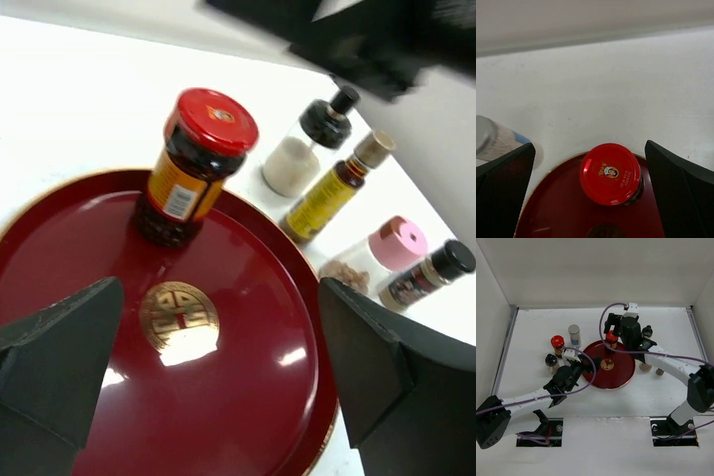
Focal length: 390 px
[INFO] the yellow bottle at (328, 191) lateral offset from jaws (millimeters; use signs: + is left): -105
[INFO] gripper approach distance the yellow bottle at (328, 191) (millimeters): 212
[INFO] L/R offset from the jaws to the gold emblem at (177, 317) (millimeters; use signs: + is left): +40
[INFO] the small dark bottle at (426, 272) left or right of hand: right
